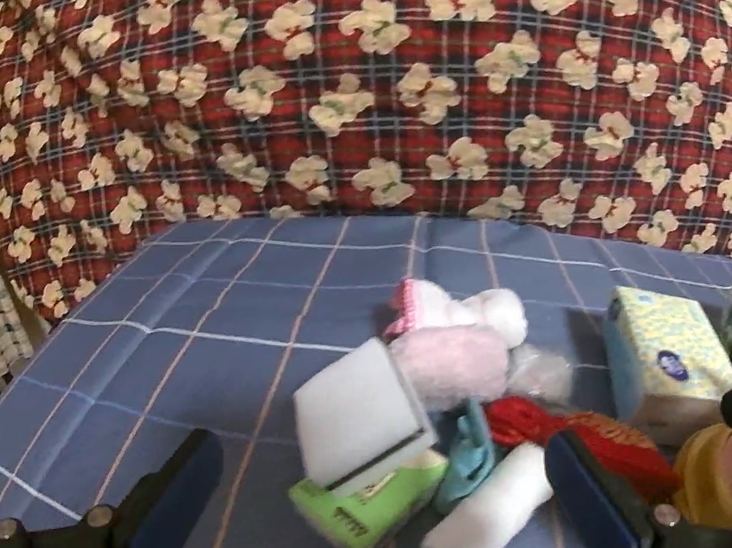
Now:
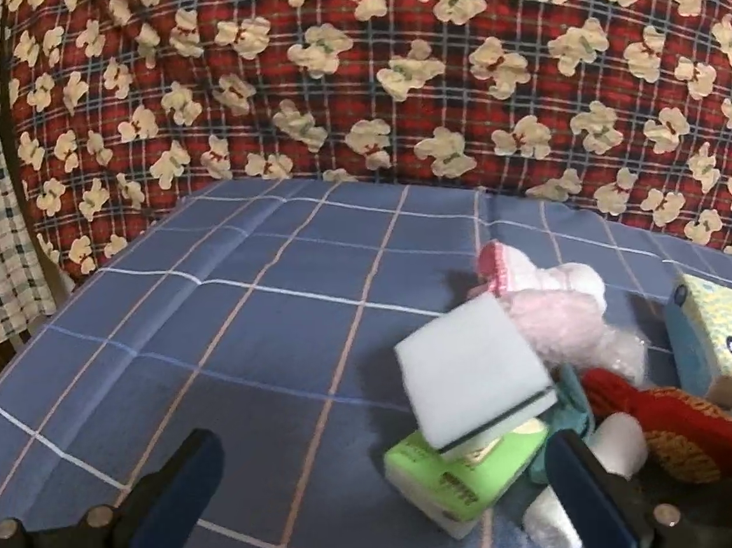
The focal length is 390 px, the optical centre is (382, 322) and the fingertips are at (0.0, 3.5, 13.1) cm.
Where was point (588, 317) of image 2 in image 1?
[489, 351]
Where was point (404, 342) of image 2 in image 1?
[300, 390]
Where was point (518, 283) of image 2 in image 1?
[425, 319]
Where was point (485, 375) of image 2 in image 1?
[362, 420]
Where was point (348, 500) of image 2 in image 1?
[266, 529]
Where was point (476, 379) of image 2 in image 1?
[354, 424]
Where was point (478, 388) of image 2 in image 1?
[356, 432]
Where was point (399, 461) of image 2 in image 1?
[300, 497]
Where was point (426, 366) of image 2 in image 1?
[313, 412]
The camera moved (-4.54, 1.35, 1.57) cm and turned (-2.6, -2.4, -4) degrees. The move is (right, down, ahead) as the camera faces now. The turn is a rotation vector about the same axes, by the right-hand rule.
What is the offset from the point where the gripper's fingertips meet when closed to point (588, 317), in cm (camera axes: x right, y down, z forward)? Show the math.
Same point in image 1: (489, 351)
Lens distortion: too large to triangulate
Depth: about 18.8 cm
Right of the camera: about 11.0 cm
Down from the camera: about -0.2 cm
Offset = (right, down, depth) - fingertips = (11.0, -0.2, 18.8) - (0.0, 3.5, 13.1) = (11.0, -3.7, 5.7) cm
Would the fingertips close on that exact spot? no
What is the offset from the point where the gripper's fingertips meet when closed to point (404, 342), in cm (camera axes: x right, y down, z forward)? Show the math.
Same point in image 1: (300, 390)
Lens distortion: small
With the camera's turn undone = (300, 390) rotated by (2.6, 2.4, 4) degrees = (314, 366)
Disparity in x = 314 - 404 = -90 px
Pixels from centre = 314 - 382 = -68 px
Depth = (focal length * move right - pixels from centre * move ahead) / disparity = (390 * (-4.54) - (-68) * 1.57) / (-90) = (-1770.6 - (-106.76)) / (-90) = -1663.84 / (-90) = 18.5 cm
Right of the camera = (x - centre x) * depth / focal length = (404 - 382) * 18.5 / 390 = 1.0 cm
Down from the camera = (y - centre y) * depth / focal length = (342 - 322) * 18.5 / 390 = 0.9 cm
Offset = (right, down, depth) - fingertips = (1.0, 0.9, 18.5) - (0.0, 3.5, 13.1) = (1.0, -2.6, 5.4) cm
Would the fingertips close on that exact spot? no
